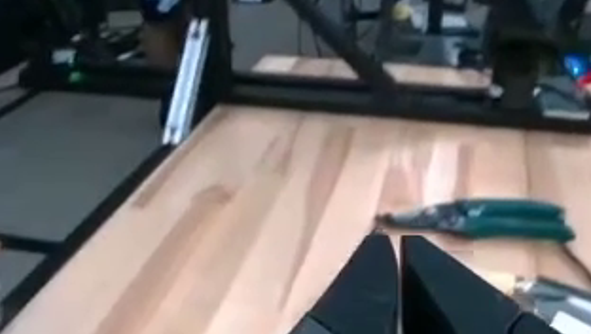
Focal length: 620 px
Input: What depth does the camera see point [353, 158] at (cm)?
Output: 65 cm
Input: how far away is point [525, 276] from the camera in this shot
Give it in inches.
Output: 18 in
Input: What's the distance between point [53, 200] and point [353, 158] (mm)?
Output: 1793 mm
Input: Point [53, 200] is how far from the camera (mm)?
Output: 2198 mm
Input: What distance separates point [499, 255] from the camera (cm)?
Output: 49 cm
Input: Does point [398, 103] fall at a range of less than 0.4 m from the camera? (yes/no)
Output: no
